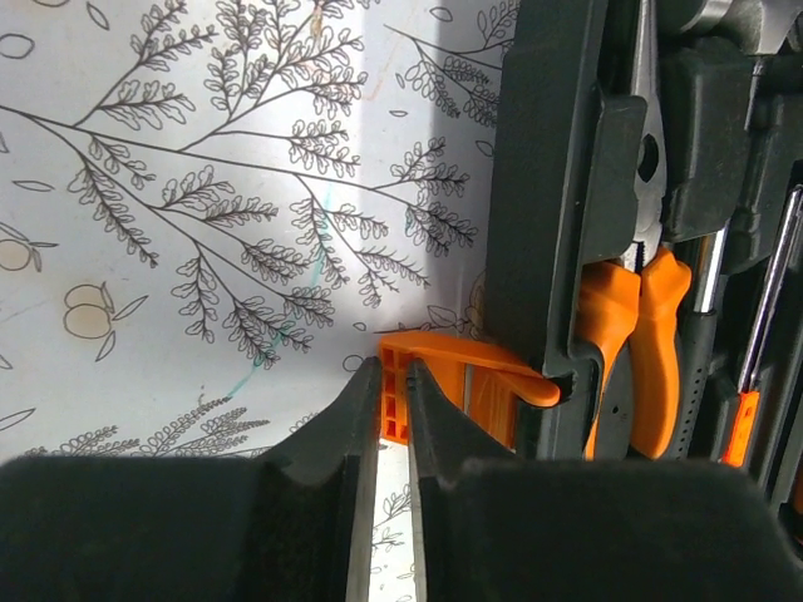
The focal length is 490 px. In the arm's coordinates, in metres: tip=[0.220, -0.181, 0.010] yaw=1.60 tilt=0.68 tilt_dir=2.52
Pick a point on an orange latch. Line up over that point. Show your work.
Orange latch: at (499, 379)
Spot straight below the gripper: (387, 364)
Error right in the picture ≈ 0.022 m
Error up in the picture ≈ 0.003 m
Picture right, in the arm's axes = (cos(yaw), sin(yaw)) = (cos(1.60), sin(1.60)) = (-0.029, 1.000)
Picture up, in the arm's axes = (-sin(yaw), cos(yaw)) = (-1.000, -0.029)
Move = error right * picture right + error up * picture up = 0.022 * (-0.029, 1.000) + 0.003 * (-1.000, -0.029) = (-0.004, 0.022) m
Goal = tip + move = (0.220, -0.181) + (-0.004, 0.022) = (0.216, -0.159) m
Length of the move = sqrt((-0.004)^2 + 0.022^2) = 0.022 m
Lined up before the move (within 0.02 m)? 0.022 >= 0.02, so no
